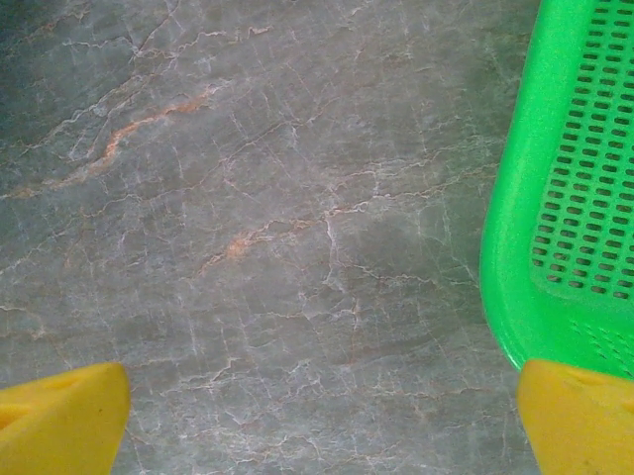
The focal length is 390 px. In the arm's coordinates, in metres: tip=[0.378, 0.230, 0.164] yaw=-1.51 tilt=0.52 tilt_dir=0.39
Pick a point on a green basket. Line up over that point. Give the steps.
Green basket: at (558, 242)
Where the gripper would land: (365, 300)
Gap right in the image: about 0.108 m
Gap up in the image: about 0.034 m
Image right, in the arm's axes = (cos(yaw), sin(yaw)) = (cos(-1.51), sin(-1.51)) = (0.061, -0.998)
Image up, in the arm's axes = (-sin(yaw), cos(yaw)) = (0.998, 0.061)
Move = gap right * image right + gap up * image up = 0.108 * (0.061, -0.998) + 0.034 * (0.998, 0.061) = (0.041, -0.106) m
Goal = tip + move = (0.378, 0.230) + (0.041, -0.106) = (0.419, 0.124) m
Length of the move = sqrt(0.041^2 + (-0.106)^2) = 0.114 m
Already lined up (within 0.02 m)? 0.114 >= 0.02, so no
